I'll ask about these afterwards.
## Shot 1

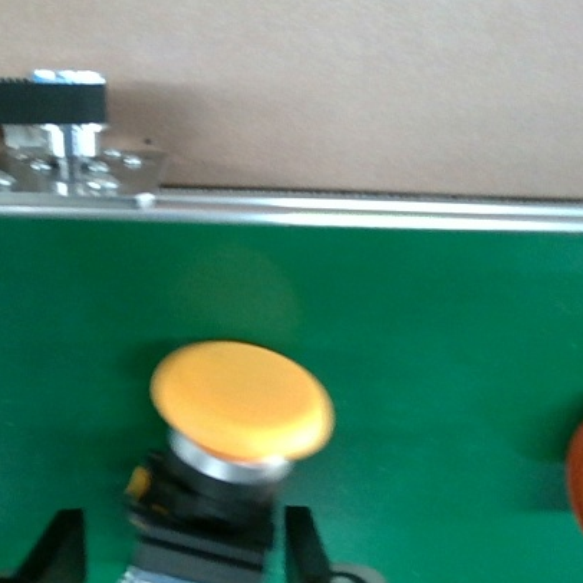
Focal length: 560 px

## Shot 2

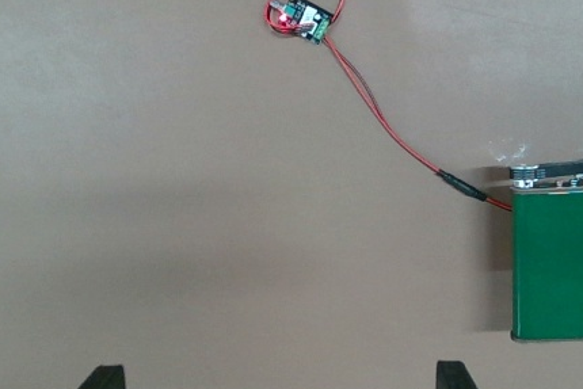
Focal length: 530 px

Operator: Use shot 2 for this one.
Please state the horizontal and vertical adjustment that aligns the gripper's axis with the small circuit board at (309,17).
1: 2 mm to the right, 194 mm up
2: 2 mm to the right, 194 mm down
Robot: 1
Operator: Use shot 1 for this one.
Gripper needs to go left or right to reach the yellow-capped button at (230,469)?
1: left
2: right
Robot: 2
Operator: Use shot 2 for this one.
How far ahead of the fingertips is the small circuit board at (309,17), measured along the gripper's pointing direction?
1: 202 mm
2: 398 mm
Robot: 2
